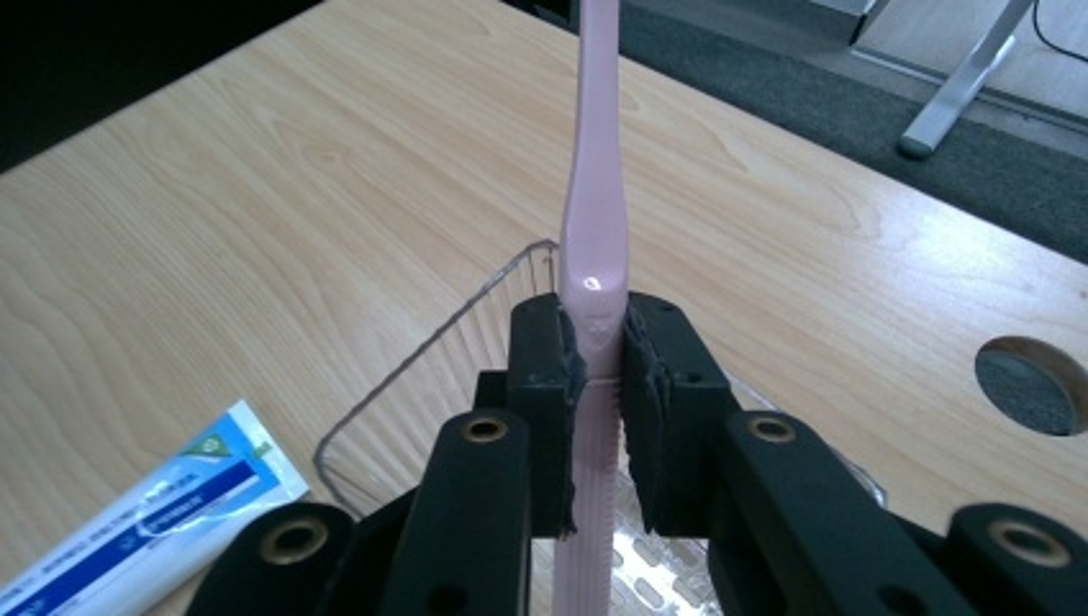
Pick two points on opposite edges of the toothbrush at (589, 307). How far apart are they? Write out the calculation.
Real size ≈ 1.0 cm
Opposite edges: (564, 307), (625, 308)
Size in the image = sqrt((625 - 564)^2 + (308 - 307)^2) = 61 px
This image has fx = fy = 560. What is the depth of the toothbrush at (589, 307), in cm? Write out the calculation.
Distance = focal length * real size / size in the image = 560 * 1.0 / 61 = 9.2 cm
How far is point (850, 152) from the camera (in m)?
1.156
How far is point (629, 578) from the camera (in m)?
0.218
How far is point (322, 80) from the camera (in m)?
0.408
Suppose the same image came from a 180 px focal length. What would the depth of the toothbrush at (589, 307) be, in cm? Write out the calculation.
Distance = focal length * real size / size in the image = 180 * 1.0 / 61 = 3.0 cm
